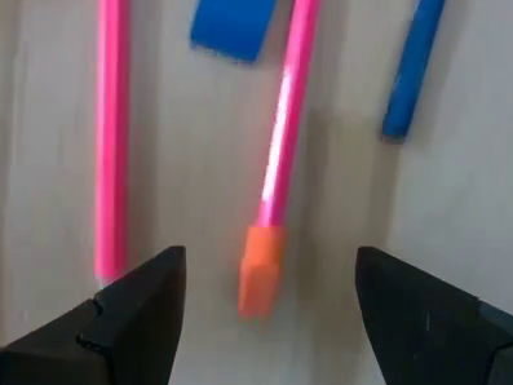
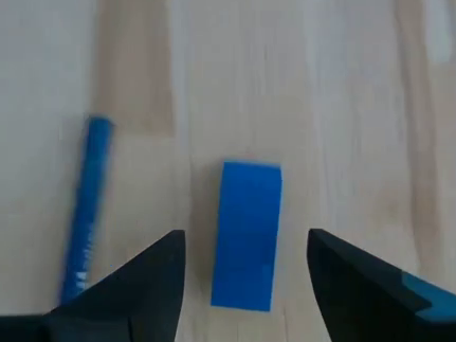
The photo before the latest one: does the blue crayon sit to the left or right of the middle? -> right
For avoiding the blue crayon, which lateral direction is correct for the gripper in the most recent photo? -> right
